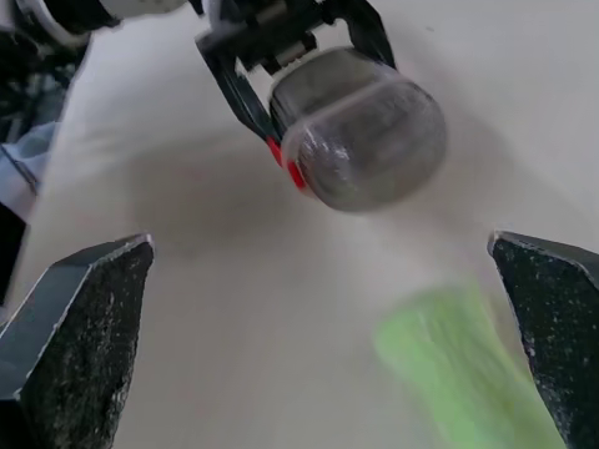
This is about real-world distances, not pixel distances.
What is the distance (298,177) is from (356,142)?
0.034m

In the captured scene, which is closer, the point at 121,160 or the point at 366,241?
the point at 366,241

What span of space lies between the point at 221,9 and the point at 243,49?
27 millimetres

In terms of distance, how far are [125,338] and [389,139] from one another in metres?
0.157

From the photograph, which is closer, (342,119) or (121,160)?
(342,119)

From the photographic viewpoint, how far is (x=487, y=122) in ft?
0.986

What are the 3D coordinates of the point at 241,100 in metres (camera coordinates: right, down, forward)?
(-0.032, -0.067, 0.263)

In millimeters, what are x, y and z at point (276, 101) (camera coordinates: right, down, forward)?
(-12, -65, 258)

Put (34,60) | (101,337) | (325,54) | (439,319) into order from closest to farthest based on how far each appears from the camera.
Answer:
1. (101,337)
2. (439,319)
3. (325,54)
4. (34,60)

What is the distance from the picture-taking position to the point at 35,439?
0.185 feet

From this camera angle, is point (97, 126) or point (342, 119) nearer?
point (342, 119)

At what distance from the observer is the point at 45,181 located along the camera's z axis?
0.387 metres

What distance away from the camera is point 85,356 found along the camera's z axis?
6.8cm

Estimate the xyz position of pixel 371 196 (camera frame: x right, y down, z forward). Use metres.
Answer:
(0.031, -0.012, 0.218)

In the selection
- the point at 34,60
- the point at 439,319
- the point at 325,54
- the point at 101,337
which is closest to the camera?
the point at 101,337

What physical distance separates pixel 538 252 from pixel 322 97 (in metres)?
0.166

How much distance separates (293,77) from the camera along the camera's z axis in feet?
0.850

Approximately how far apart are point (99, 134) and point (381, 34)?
27.2 centimetres

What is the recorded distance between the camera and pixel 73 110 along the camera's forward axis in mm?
471

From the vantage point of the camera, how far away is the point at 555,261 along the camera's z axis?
0.270 ft

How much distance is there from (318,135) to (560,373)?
155mm

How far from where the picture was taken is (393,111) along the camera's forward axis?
216 millimetres

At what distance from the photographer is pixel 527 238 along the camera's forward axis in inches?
3.86
